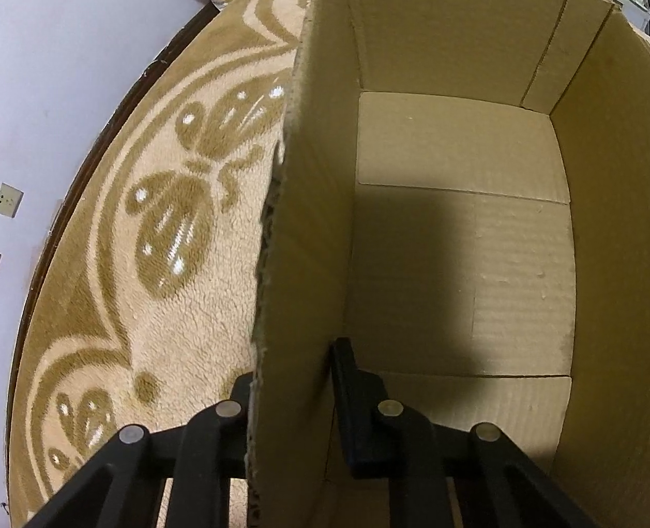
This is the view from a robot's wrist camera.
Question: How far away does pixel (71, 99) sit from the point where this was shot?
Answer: around 24.2in

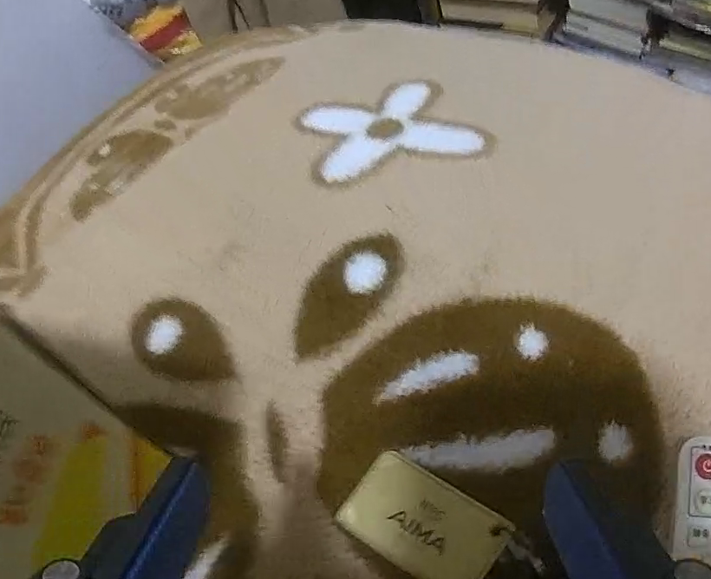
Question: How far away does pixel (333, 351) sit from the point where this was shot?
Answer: around 7.7in

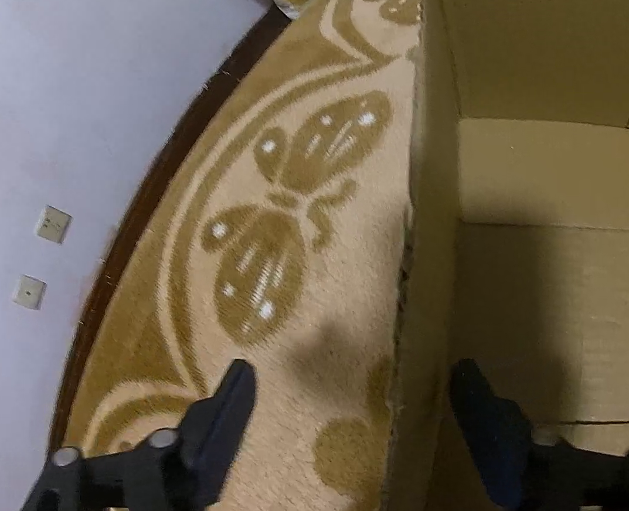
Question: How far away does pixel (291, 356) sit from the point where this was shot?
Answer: around 7.9in

